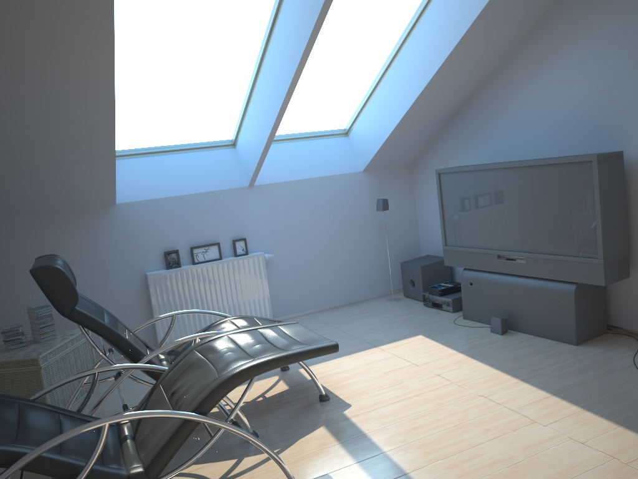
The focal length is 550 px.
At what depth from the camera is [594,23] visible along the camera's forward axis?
4190 millimetres

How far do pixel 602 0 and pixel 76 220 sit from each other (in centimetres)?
476

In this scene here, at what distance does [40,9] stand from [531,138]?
12.9ft

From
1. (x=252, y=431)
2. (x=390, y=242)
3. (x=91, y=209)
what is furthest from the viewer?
(x=390, y=242)

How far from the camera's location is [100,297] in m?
5.28

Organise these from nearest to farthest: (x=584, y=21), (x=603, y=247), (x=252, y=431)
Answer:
(x=252, y=431) → (x=603, y=247) → (x=584, y=21)

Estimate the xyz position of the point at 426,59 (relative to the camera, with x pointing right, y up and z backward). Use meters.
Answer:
(0.97, 1.62, -4.99)

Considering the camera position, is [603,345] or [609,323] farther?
[609,323]

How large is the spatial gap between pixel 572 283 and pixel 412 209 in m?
2.66

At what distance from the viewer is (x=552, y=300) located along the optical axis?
14.4 ft

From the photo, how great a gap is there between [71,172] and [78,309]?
5.88 ft

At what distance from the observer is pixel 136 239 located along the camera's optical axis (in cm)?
538

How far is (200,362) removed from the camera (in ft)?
9.82

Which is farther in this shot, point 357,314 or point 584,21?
point 357,314

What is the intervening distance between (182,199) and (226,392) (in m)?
3.31

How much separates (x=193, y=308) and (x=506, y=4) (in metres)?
3.90

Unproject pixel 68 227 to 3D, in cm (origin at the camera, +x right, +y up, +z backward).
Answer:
(-232, 11, -512)

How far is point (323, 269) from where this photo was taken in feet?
20.5

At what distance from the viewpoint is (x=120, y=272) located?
534 cm

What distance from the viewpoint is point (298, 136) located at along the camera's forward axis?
6.30 m

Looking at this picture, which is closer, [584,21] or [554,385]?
[554,385]

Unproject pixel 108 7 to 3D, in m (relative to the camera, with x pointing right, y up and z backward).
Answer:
(-1.21, 1.33, -3.17)

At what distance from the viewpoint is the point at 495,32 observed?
463cm
